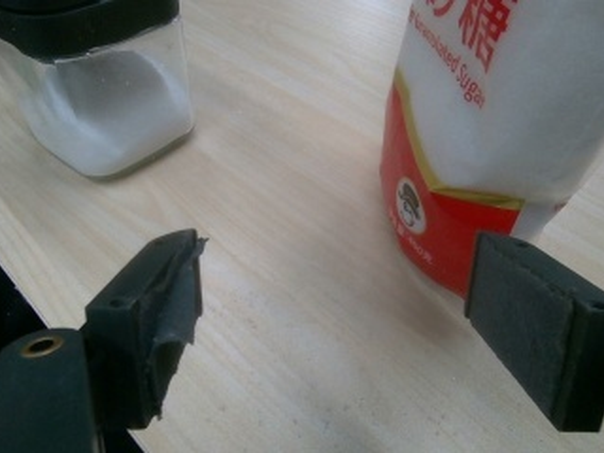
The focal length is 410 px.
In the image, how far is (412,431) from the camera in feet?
0.46

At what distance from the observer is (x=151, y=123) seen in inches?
8.01

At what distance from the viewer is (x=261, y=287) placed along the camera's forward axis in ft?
0.57

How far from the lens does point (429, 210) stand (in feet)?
0.48

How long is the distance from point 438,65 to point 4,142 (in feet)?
0.76

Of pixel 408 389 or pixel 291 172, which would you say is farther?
pixel 291 172

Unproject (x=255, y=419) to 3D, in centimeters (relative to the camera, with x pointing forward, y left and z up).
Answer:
(14.0, 1.6, -6.6)

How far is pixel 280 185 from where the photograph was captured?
21.7 centimetres

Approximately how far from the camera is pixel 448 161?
5.20 inches

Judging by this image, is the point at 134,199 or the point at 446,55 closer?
the point at 446,55

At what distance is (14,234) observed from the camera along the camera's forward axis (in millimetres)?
185

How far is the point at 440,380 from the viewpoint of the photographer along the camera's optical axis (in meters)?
0.15

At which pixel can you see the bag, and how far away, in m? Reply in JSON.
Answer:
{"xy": [501, 121], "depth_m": 0.111}

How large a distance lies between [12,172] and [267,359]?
0.556ft

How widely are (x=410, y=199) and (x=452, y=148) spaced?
0.03 meters

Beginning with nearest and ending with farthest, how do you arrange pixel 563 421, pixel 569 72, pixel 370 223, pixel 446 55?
pixel 563 421
pixel 569 72
pixel 446 55
pixel 370 223

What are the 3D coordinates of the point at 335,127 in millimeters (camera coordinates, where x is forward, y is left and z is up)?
(253, -20, 61)

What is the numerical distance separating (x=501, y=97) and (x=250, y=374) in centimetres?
12.1
